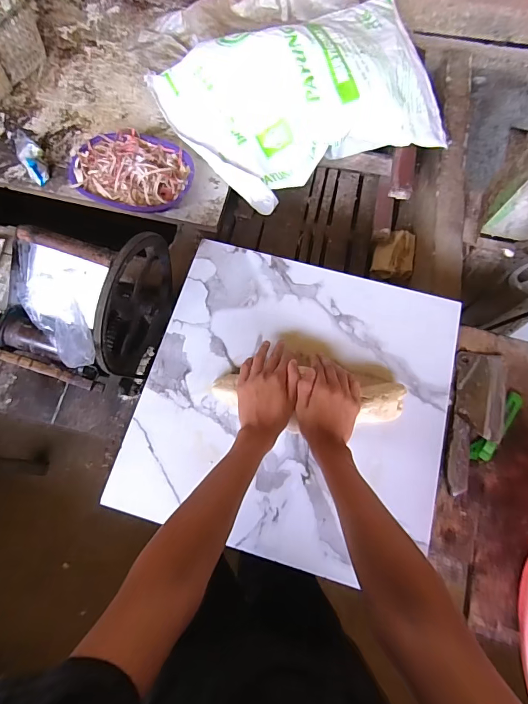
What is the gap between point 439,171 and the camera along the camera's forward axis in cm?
109.4

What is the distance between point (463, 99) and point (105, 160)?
104.5 cm

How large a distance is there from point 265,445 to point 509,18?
61.50 inches

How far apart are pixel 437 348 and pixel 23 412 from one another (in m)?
0.860

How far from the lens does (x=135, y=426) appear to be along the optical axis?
628mm

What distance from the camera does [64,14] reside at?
3.962 ft

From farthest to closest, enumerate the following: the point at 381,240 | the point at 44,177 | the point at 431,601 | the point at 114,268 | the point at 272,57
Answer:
the point at 381,240
the point at 44,177
the point at 272,57
the point at 114,268
the point at 431,601

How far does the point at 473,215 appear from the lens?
0.982 m

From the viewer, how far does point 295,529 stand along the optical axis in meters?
0.591

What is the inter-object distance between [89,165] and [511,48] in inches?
54.58

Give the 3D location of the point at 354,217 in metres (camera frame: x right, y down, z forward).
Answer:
(0.287, -0.428, 1.233)

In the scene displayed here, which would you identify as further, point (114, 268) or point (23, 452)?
point (23, 452)

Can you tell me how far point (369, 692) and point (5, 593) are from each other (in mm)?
1272

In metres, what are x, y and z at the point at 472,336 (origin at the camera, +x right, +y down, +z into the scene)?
(0.378, -0.029, 0.714)

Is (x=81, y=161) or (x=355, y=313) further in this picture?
(x=81, y=161)

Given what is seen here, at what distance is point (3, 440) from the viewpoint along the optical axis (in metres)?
1.296

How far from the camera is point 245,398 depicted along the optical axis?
58.2 cm

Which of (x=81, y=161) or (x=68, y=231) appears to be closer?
(x=81, y=161)

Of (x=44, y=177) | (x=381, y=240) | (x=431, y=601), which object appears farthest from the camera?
(x=381, y=240)

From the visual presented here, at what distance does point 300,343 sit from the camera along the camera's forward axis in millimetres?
671

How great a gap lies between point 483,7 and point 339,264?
0.916 meters

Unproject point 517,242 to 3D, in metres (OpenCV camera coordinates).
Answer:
(0.619, -0.269, 0.958)

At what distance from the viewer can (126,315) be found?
26.53 inches
